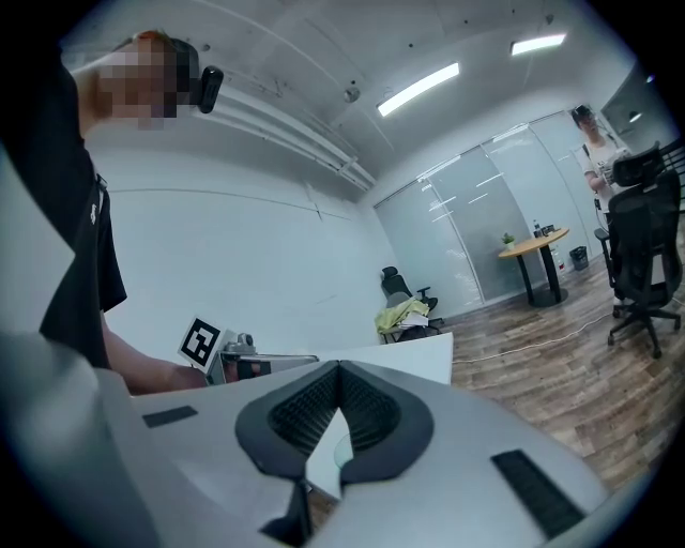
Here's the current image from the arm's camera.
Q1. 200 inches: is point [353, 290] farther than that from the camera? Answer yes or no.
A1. no

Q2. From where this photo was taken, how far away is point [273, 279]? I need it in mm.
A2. about 1147 millimetres

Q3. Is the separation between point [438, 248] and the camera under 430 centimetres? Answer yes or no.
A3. yes

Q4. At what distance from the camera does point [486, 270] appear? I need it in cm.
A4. about 192.9 centimetres

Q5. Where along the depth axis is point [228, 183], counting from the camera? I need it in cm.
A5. about 109.0 centimetres

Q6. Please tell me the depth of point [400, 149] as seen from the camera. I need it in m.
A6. about 2.313 metres

